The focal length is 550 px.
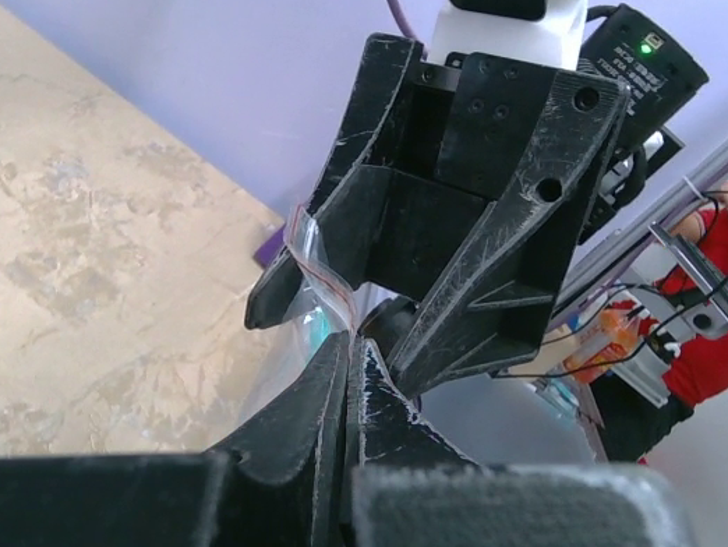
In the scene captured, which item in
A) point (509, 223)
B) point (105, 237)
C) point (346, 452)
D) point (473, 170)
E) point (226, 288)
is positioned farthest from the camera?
point (226, 288)

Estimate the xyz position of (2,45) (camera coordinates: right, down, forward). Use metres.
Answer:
(-0.444, -0.280, 0.666)

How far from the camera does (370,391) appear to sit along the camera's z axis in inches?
4.04

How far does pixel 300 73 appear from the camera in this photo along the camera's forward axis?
0.755 meters

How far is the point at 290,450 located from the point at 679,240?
707 millimetres

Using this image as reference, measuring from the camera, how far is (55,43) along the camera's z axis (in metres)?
0.764

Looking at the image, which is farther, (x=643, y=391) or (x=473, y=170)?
(x=643, y=391)

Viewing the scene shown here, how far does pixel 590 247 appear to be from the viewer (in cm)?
81.6

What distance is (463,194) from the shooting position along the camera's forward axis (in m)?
0.210

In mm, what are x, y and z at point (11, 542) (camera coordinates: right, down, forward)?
(-20, 15, 32)

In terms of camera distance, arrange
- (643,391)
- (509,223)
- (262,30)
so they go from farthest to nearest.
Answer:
(643,391)
(262,30)
(509,223)

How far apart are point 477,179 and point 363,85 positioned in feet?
0.187

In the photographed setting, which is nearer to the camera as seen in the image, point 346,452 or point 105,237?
point 346,452

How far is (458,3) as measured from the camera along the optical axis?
21.5 centimetres

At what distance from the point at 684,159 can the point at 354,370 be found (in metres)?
0.765

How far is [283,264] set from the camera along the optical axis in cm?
17.6

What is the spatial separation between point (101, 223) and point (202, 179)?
0.212 meters

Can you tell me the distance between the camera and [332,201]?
19.0 cm

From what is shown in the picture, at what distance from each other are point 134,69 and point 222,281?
36.9cm

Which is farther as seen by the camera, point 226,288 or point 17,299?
point 226,288

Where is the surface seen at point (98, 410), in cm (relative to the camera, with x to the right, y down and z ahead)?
(-20.3, 10.5, 42.3)

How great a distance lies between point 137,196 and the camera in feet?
2.082

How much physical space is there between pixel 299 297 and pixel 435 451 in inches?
4.37
